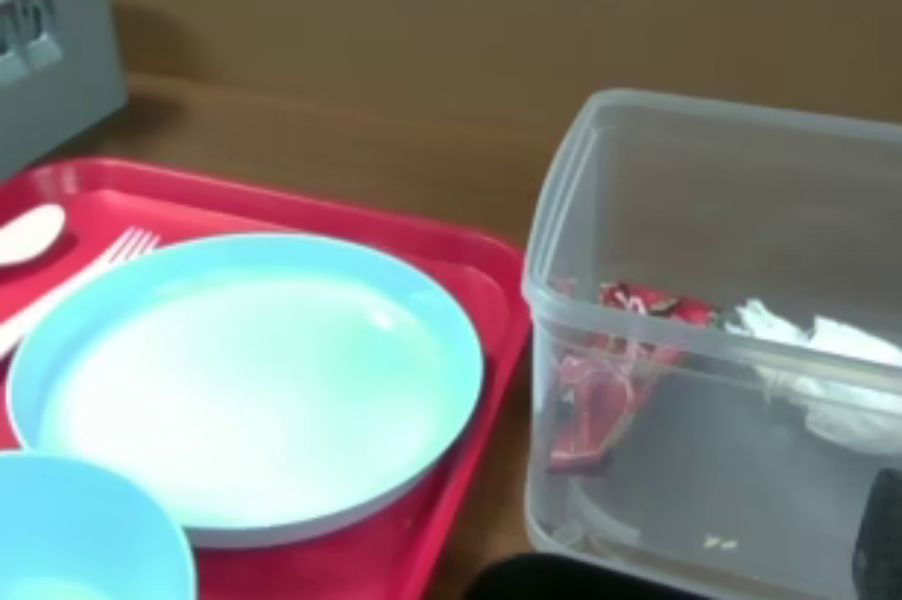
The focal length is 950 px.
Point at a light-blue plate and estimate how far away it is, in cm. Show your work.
Position in the image: (250, 370)
Endpoints: (10, 390), (478, 390)
Span in pixels = 478 - 10 = 468 px
Actual span ≈ 17.9 cm
Distance = focal length * actual span / span in pixels = 950 * 17.9 / 468 = 36.3 cm
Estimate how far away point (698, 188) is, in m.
0.42
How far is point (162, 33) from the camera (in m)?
0.70
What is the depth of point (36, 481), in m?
0.28
